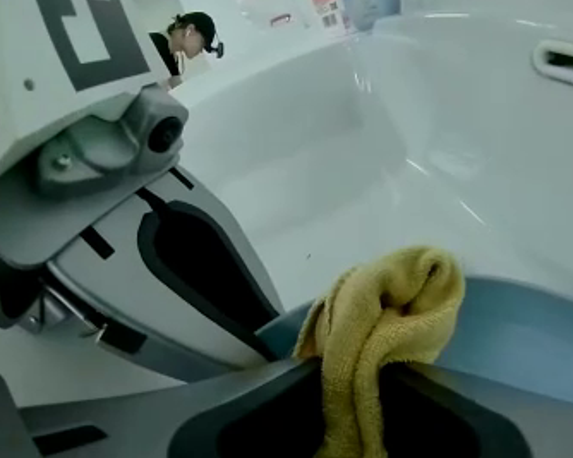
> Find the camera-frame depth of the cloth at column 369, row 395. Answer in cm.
8.1 centimeters
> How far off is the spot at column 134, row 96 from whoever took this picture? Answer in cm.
9.2 centimeters
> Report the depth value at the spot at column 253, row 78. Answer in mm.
308 millimeters
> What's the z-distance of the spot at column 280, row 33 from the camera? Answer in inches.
43.0 inches
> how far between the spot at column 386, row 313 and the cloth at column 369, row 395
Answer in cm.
3.2 centimeters
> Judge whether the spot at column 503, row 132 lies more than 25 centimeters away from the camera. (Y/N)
N
